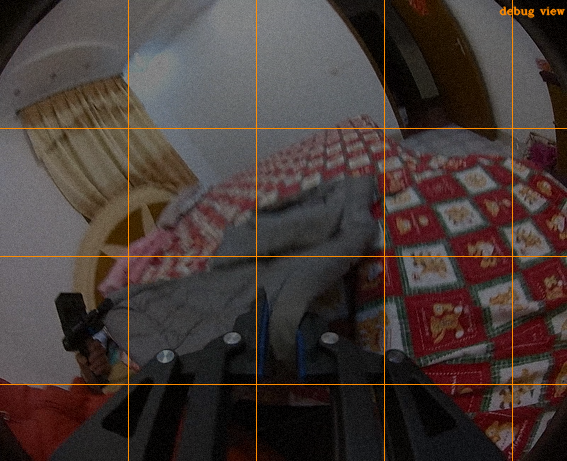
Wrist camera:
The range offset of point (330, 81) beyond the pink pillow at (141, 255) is 2 feet.
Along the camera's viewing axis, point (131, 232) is 5 feet out.
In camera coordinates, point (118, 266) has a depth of 4 feet.
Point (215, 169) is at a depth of 9 feet.
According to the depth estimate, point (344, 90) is 6 feet from the camera.
